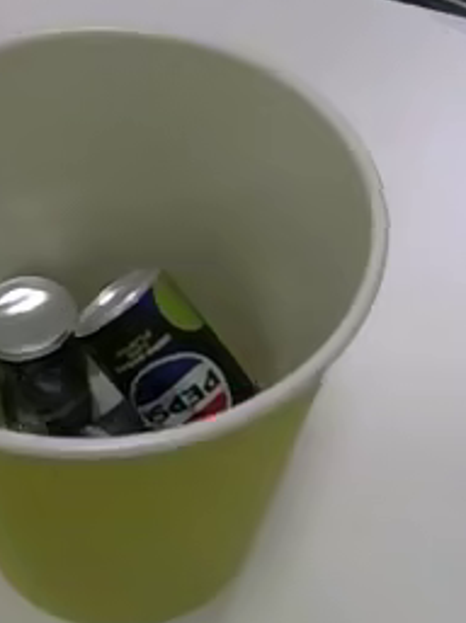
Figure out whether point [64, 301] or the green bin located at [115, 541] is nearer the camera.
The green bin located at [115, 541]

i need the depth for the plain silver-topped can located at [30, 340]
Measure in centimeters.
45 cm

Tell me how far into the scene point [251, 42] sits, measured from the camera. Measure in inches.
31 in

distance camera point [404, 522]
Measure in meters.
0.53 m

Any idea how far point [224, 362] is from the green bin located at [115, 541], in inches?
4 in

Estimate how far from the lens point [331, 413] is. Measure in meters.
0.57 m

